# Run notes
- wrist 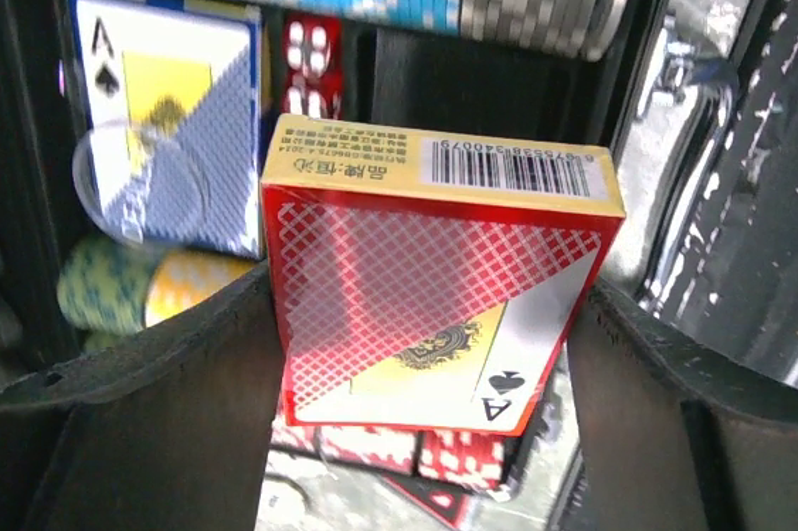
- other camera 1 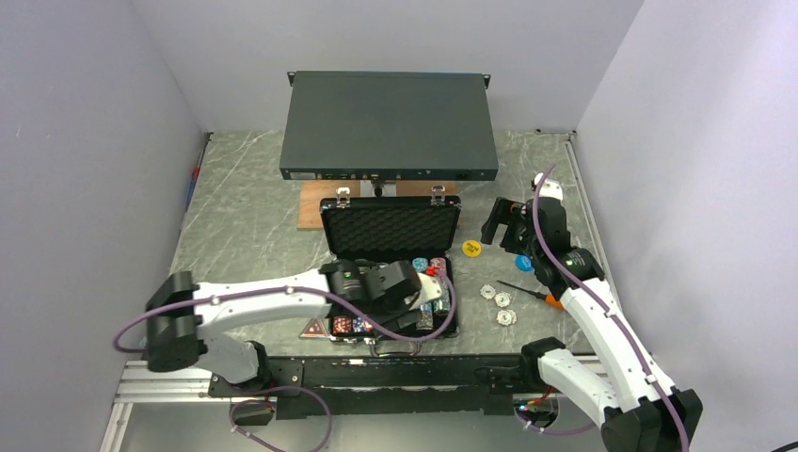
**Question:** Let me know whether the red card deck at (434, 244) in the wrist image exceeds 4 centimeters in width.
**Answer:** yep

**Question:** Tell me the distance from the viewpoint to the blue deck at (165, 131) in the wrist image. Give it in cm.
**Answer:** about 21.4 centimeters

